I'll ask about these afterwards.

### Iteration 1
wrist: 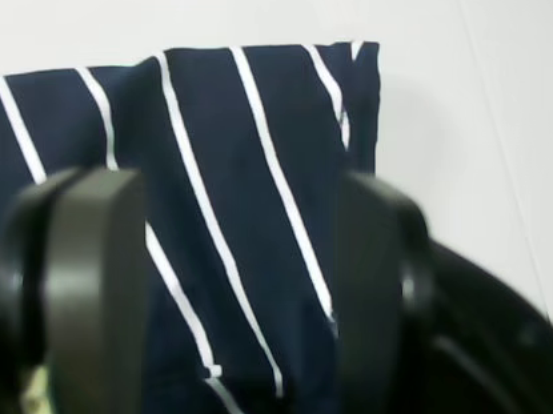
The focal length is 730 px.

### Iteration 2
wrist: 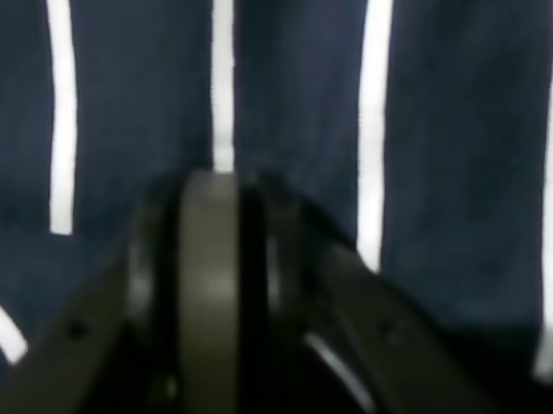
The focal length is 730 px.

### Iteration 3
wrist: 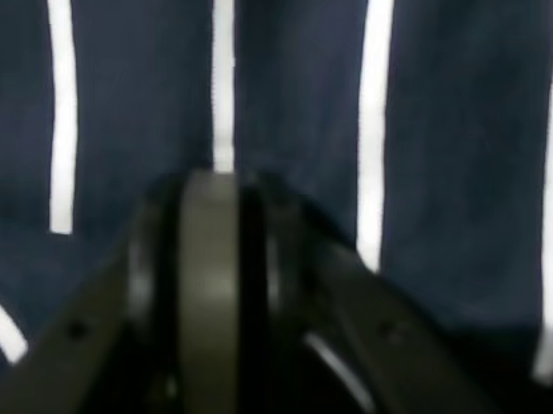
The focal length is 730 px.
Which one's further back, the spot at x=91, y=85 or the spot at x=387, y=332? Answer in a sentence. Measured from the camera, the farther of the spot at x=91, y=85 and the spot at x=387, y=332 is the spot at x=91, y=85.
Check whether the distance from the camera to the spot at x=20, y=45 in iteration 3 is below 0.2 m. yes
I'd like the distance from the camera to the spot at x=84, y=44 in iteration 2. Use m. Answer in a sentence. Seen from the camera, the spot at x=84, y=44 in iteration 2 lies at a depth of 0.114 m.
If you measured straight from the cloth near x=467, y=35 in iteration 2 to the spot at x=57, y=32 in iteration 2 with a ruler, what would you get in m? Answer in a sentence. The distance separating the cloth near x=467, y=35 in iteration 2 and the spot at x=57, y=32 in iteration 2 is roughly 0.061 m.
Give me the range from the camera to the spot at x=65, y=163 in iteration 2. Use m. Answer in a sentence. The spot at x=65, y=163 in iteration 2 has a depth from the camera of 0.116 m.
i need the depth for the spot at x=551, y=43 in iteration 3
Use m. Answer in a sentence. Measured from the camera, the spot at x=551, y=43 in iteration 3 is 0.103 m away.
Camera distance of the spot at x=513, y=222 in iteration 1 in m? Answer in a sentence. The depth of the spot at x=513, y=222 in iteration 1 is 0.321 m.
